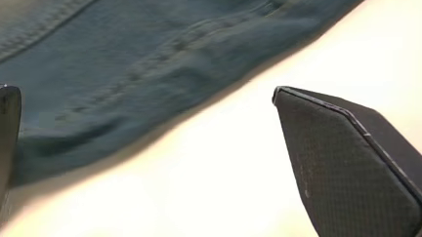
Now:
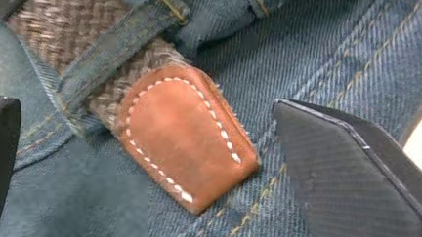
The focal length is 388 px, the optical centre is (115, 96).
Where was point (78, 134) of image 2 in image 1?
out of view
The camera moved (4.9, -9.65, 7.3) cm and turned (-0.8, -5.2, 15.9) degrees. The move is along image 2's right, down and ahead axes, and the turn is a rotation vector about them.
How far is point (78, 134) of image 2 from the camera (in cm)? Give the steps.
In image 1: out of view, so can't triangulate
Depth ≈ 12.2 cm
